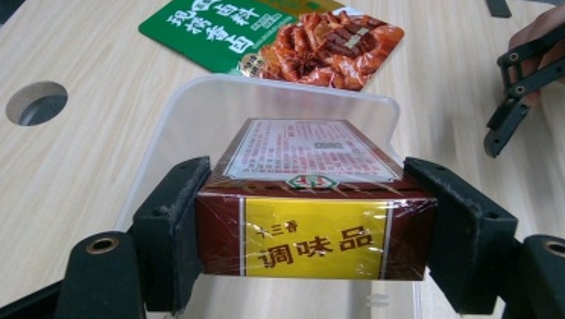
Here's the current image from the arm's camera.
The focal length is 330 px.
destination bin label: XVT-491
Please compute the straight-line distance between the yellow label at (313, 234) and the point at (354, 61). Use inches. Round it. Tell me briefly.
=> Best guess: 10 inches.
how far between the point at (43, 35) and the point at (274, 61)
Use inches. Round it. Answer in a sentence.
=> My estimate is 9 inches.
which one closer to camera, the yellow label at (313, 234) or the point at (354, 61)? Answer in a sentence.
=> Pretty sure it's the yellow label at (313, 234).
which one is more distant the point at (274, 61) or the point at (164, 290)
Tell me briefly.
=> The point at (274, 61), by depth.
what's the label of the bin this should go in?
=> XVT-491
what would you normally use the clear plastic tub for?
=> it's normally used for holding or storing things.
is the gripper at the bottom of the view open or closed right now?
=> partly open, gripping a box
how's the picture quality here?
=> it's a bit soft and grainy, but bright enough to make things out.
